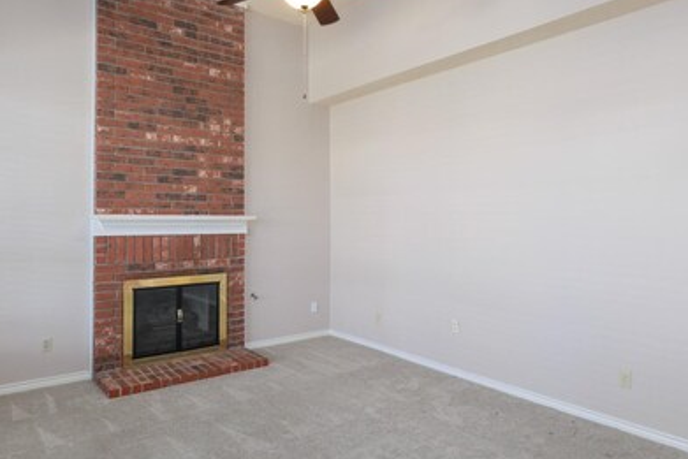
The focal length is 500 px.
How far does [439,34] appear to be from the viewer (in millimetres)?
4026

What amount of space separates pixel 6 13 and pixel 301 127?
9.12 feet

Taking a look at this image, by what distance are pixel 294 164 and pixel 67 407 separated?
3.07 m

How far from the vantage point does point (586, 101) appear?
3.41 metres

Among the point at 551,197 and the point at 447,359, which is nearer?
the point at 551,197

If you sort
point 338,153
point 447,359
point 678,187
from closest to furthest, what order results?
point 678,187 → point 447,359 → point 338,153

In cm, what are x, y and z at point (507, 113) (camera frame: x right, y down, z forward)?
(126, -90, 389)

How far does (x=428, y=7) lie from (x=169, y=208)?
2.81 m

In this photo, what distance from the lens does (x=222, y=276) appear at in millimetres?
4813

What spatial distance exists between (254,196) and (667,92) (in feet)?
11.8

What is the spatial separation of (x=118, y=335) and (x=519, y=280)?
325 centimetres

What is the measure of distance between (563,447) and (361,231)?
2867 millimetres

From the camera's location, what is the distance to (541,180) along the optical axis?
145 inches

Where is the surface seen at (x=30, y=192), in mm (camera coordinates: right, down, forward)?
(-2411, -288, 3839)

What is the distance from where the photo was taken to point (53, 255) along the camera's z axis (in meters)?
3.95

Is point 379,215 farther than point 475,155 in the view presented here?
Yes

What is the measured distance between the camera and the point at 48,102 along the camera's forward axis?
12.8 feet

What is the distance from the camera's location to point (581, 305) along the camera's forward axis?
11.4 feet

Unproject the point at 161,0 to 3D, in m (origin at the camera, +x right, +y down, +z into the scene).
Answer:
(-1.61, -2.01, 4.36)

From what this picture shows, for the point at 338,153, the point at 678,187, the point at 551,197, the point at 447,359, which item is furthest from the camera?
the point at 338,153

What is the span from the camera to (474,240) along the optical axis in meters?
4.18

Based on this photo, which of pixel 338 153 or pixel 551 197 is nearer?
pixel 551 197

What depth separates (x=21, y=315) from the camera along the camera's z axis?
12.6 ft
